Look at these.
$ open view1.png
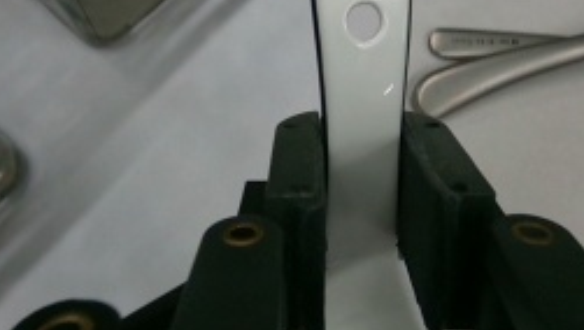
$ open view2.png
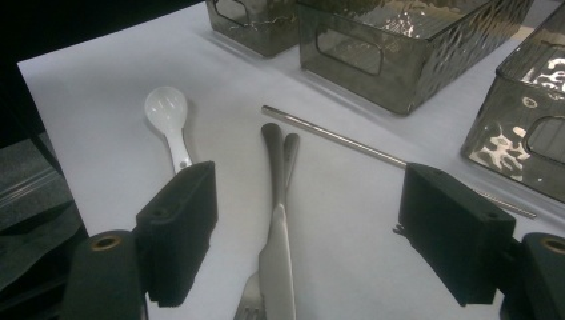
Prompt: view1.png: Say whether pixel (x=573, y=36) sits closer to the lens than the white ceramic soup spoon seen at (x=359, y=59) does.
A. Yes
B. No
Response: B

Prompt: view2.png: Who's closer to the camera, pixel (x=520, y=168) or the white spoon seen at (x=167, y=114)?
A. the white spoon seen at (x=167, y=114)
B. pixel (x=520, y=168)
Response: B

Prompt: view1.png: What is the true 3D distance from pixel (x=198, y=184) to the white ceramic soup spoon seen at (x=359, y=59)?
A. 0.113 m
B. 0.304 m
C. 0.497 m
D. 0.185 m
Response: A

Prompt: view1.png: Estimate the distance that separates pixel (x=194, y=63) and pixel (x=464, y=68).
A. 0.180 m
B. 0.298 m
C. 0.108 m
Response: C

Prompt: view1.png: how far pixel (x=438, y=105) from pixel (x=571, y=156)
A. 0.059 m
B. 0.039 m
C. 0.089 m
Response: A

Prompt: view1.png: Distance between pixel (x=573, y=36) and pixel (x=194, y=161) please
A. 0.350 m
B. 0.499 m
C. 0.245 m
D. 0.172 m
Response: D

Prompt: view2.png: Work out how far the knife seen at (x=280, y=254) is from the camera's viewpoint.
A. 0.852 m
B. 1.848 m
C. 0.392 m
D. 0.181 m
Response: D

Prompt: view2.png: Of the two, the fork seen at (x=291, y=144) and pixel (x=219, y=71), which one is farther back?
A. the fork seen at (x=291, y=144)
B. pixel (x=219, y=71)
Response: B

